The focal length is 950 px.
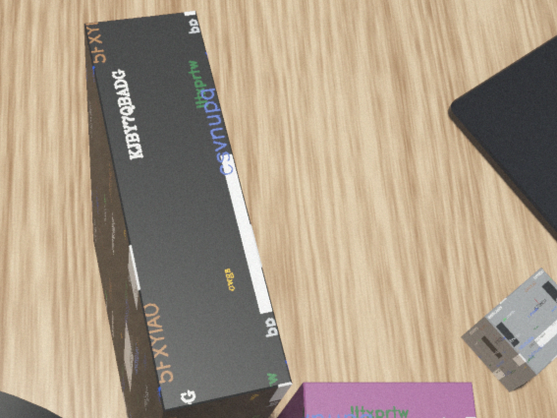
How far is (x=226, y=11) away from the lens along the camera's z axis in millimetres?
786

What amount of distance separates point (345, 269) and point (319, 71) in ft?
0.569

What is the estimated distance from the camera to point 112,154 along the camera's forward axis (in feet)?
1.367

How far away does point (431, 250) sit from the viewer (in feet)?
2.379

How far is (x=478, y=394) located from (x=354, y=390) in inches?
8.64

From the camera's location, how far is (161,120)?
0.428 metres

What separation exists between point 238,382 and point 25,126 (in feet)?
1.297

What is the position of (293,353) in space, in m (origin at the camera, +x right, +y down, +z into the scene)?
(0.010, 0.103, 0.674)

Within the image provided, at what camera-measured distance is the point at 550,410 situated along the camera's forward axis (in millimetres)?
687

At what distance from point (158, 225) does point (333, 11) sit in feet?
1.459

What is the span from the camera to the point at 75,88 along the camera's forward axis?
0.734m

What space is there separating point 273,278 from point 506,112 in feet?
0.799

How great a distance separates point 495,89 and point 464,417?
361mm

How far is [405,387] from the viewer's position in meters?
0.500

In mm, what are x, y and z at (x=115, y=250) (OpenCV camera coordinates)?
(-83, 21, 485)

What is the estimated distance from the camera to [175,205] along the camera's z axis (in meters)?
0.412

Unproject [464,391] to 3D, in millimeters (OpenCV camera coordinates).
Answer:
(99, 97, 504)

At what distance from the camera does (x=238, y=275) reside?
403 millimetres
